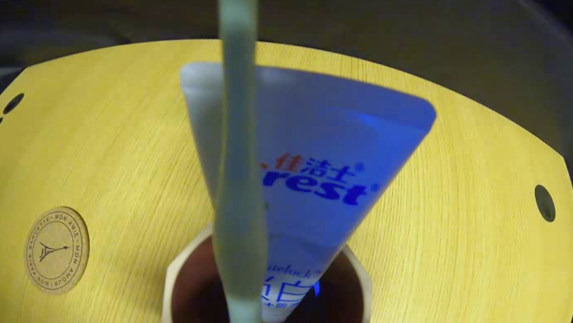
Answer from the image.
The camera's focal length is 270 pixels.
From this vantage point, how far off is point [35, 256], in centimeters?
16

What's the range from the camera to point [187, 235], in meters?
0.19

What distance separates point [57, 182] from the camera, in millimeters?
204

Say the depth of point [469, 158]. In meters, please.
0.26

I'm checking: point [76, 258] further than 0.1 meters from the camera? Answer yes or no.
Yes.

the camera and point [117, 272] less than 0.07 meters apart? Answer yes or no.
No.

